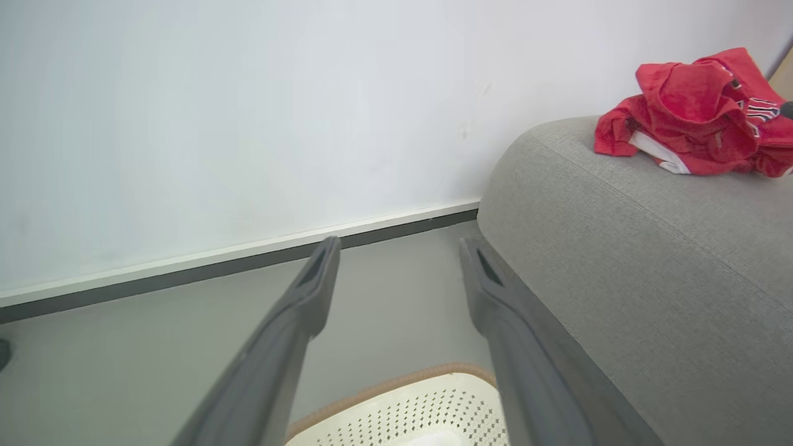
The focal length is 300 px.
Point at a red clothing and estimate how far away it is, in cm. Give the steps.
Location: (706, 104)
Opposite edges: (693, 173), (697, 60)
Apparent size = √((697 - 693)² + (173 - 60)²) = 113 px
True size ≈ 13.9 cm
Depth = focal length · true size / apparent size = 300 · 13.9 / 113 = 36.9 cm
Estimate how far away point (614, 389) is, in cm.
41.6
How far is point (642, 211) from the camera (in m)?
0.373
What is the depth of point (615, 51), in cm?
66.4
